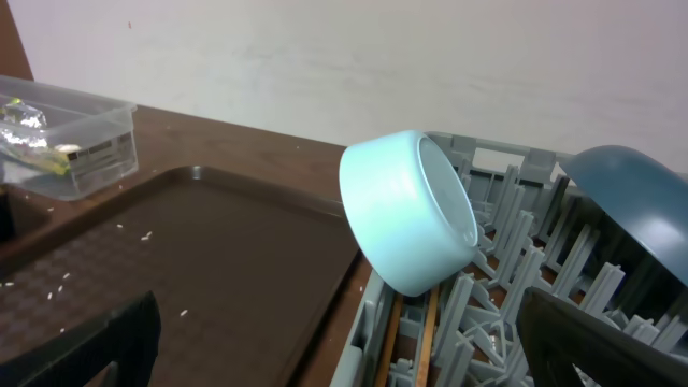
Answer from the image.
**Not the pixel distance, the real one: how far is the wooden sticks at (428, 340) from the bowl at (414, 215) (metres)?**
approx 0.122 metres

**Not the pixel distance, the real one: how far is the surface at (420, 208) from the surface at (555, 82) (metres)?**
approx 0.428 metres

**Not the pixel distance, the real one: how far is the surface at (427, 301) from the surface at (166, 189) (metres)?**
approx 0.362 metres

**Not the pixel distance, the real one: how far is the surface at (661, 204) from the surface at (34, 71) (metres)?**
approx 1.170 metres

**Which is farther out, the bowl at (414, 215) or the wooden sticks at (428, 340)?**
The wooden sticks, it's more distant.

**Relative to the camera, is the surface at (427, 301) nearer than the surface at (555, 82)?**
Yes

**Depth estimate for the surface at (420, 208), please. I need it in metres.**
That's 0.200 metres.

